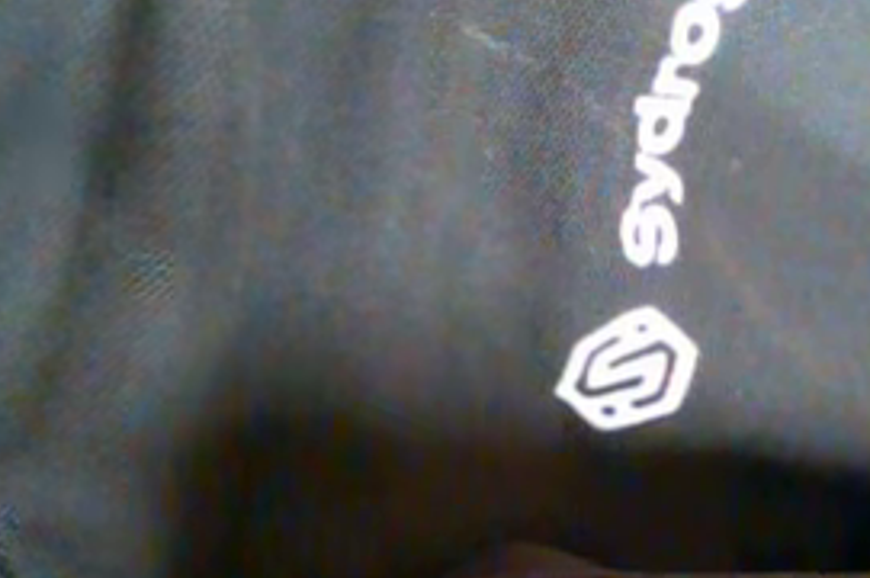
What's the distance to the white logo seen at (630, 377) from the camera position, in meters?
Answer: 0.172 m
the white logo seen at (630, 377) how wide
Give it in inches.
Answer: 0.8 in
